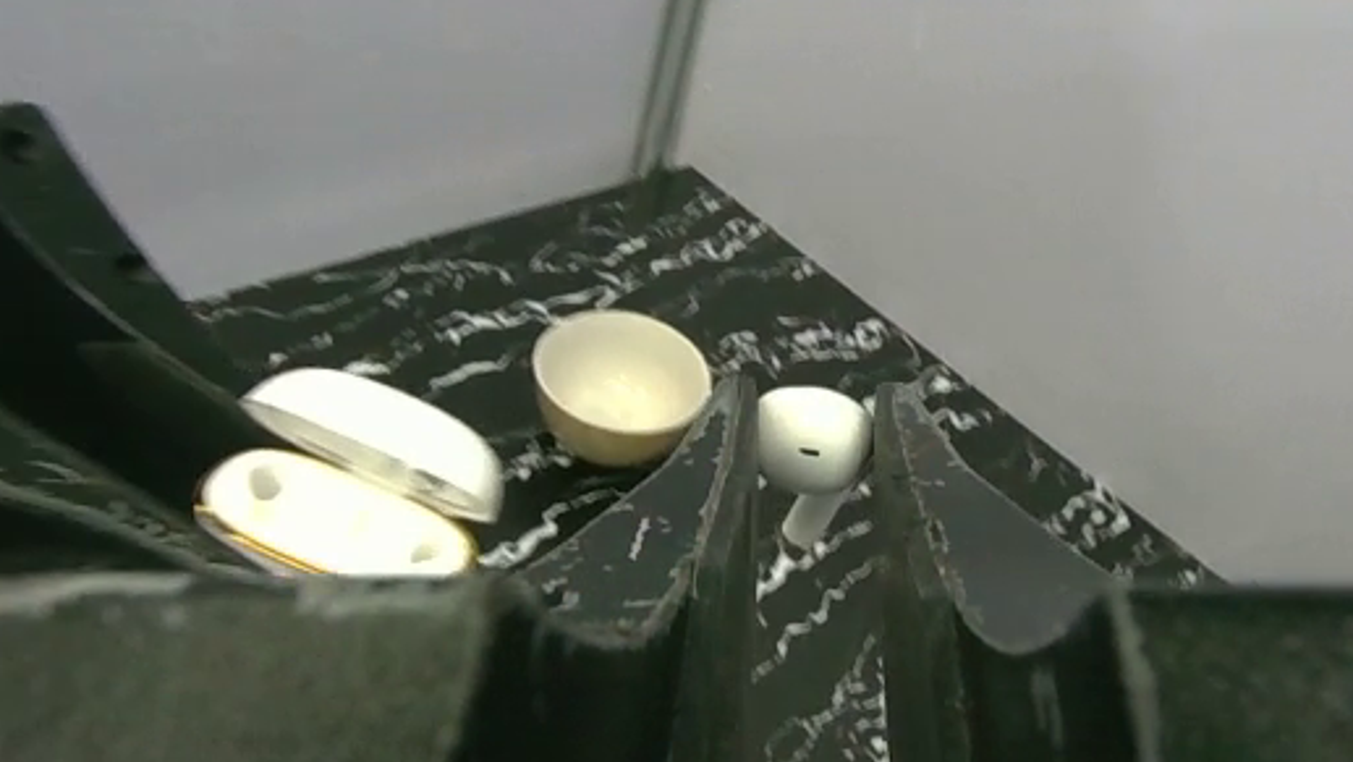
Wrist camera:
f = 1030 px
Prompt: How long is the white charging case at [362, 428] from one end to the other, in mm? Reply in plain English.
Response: The estimate for the length of the white charging case at [362, 428] is 52mm.

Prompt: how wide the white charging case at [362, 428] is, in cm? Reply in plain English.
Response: The estimated width of the white charging case at [362, 428] is 1.7cm.

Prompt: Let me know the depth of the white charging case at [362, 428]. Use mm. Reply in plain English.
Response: Looking through the camera, the white charging case at [362, 428] is about 198mm away.

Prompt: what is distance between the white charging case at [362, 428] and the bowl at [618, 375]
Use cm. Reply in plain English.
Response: The bowl at [618, 375] lies at a distance from the white charging case at [362, 428] of about 50.8cm.

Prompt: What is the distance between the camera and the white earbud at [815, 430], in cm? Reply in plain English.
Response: The distance from the camera to the white earbud at [815, 430] is 14.2cm.

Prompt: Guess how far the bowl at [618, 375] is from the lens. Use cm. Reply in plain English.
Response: The bowl at [618, 375] sits 70.2cm from the camera.

